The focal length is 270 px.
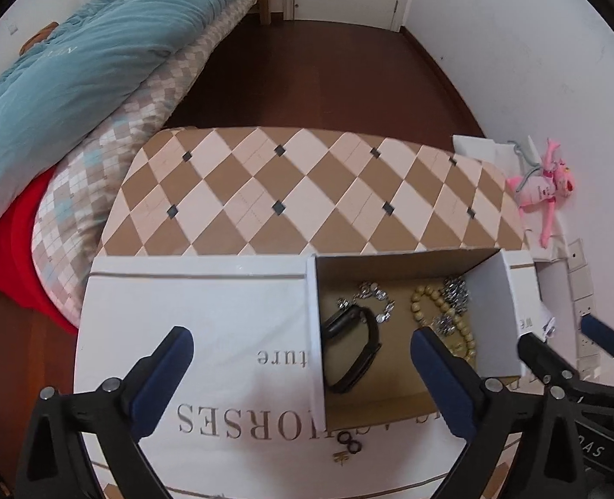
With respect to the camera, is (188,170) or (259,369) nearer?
(259,369)

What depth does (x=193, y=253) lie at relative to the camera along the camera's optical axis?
0.253m

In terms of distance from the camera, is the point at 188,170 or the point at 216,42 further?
the point at 216,42

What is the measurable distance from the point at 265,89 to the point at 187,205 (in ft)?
3.402

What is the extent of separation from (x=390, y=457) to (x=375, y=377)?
0.087 metres

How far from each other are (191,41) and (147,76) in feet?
0.591

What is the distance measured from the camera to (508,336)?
17.7 cm

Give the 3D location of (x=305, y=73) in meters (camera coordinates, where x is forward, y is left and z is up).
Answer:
(1.127, 0.004, 0.892)

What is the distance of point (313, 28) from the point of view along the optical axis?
1.434m

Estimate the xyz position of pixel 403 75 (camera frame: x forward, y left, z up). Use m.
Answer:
(1.205, -0.558, 0.993)

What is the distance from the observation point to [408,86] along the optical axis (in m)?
1.157

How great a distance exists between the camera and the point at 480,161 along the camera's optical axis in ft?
1.102

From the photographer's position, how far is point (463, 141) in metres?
0.703

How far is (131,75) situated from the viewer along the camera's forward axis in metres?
0.296

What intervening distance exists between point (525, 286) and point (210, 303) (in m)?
0.379

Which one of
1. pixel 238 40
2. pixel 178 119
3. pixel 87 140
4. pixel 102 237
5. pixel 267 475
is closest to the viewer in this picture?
pixel 267 475

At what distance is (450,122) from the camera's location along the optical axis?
1.068 metres

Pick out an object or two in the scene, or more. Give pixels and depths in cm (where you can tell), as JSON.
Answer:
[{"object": "bead string", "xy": [441, 316]}, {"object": "silver bracelet", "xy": [374, 299]}, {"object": "silver chain", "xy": [456, 292]}, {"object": "open box", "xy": [402, 269], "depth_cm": 21.9}, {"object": "black watch", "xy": [352, 348], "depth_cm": 22.4}, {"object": "white lid", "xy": [212, 329], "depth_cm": 22.5}]
